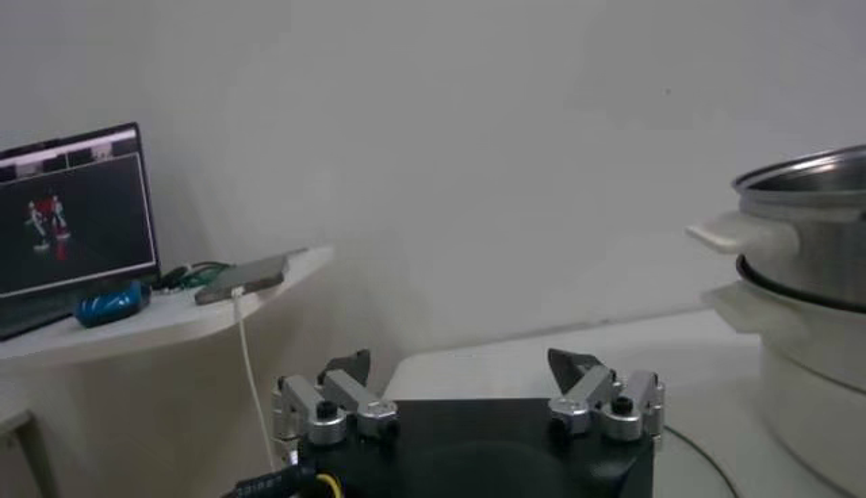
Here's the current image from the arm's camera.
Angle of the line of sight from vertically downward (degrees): 81
